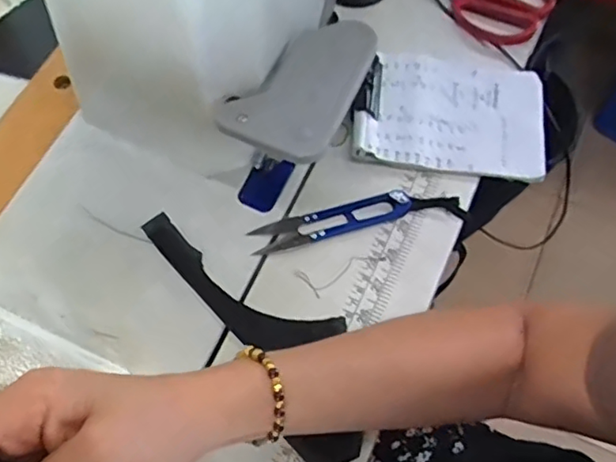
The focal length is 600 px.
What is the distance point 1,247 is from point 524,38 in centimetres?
47.1

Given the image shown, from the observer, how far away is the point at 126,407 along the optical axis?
0.230 meters

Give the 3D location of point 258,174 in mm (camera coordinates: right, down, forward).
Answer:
(-38, -43, 459)

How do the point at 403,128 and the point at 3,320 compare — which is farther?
the point at 403,128

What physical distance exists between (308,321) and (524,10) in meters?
0.355

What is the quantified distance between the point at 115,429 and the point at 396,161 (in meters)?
0.314

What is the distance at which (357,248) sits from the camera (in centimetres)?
43.7

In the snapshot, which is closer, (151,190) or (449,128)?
(151,190)

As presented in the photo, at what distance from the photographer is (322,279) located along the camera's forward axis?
0.426 meters

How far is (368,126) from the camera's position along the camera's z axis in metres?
0.473

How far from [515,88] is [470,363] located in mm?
278

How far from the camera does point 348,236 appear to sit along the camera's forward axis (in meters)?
0.439

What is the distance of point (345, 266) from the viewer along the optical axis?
0.431 meters

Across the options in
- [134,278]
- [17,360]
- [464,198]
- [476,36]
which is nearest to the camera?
[17,360]

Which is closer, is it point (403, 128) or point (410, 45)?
point (403, 128)

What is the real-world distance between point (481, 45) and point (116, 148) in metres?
0.332

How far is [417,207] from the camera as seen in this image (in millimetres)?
456

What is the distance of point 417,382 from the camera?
31.5cm

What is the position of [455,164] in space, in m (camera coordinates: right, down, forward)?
(0.113, -0.051, 0.476)

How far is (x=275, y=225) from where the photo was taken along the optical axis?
0.446 m

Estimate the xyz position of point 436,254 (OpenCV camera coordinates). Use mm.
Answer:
(93, 17, 442)

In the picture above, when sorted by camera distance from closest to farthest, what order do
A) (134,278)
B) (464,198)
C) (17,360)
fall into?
1. (17,360)
2. (134,278)
3. (464,198)

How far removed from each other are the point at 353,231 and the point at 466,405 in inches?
6.04
